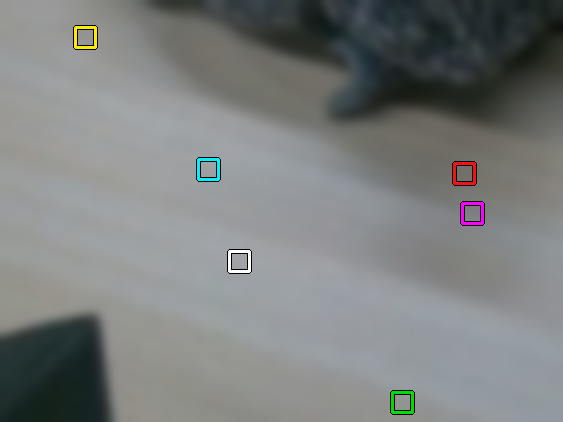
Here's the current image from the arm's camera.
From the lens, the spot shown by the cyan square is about 18 cm away.
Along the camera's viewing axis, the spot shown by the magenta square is 16 cm out.
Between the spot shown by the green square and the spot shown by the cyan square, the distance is 6 cm.
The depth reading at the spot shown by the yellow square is 21 cm.
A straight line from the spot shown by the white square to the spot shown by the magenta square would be 4 cm long.
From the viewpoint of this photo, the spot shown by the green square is 14 cm away.
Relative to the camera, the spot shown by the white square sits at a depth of 17 cm.
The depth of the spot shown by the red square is 17 cm.
